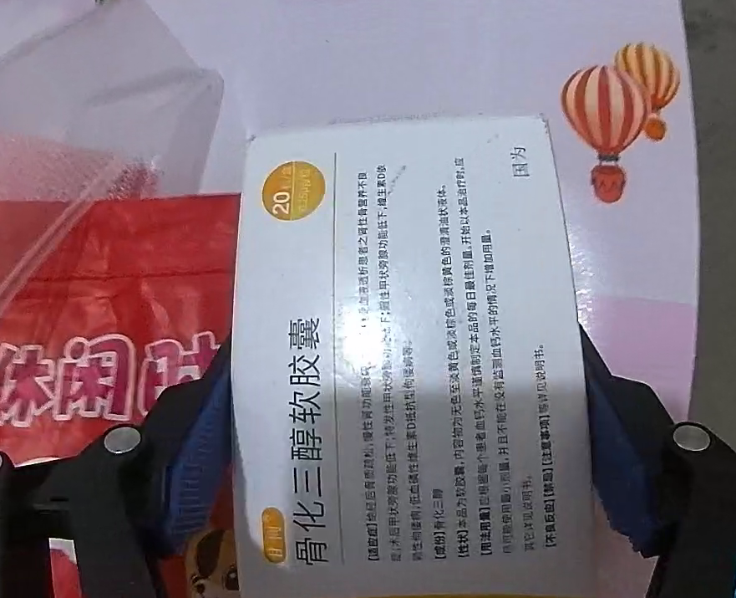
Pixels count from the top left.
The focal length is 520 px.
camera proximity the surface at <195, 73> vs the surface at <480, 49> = surface at <480, 49>
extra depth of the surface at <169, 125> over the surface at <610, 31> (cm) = 5.1
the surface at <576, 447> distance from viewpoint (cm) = 8.8
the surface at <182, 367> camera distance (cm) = 11.7
